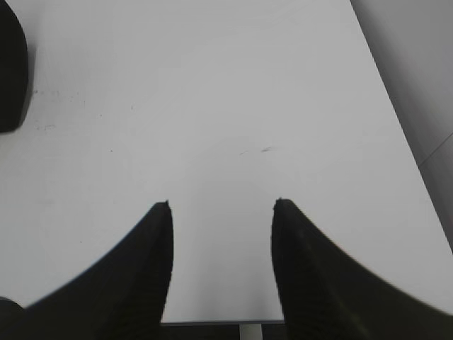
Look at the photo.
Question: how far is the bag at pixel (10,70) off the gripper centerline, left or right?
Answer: Lining my fingers up with the bag at pixel (10,70) takes a sideways move of 21.9 centimeters to the left.

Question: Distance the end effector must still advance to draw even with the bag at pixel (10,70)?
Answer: In the gripper's forward direction, the gap from the tips to the bag at pixel (10,70) measures 27.8 centimeters.

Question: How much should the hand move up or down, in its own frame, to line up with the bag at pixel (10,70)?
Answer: Looking through the wrist camera, the vertical separation between the gripper's forward line and the bag at pixel (10,70) is 0.4 centimeters up.

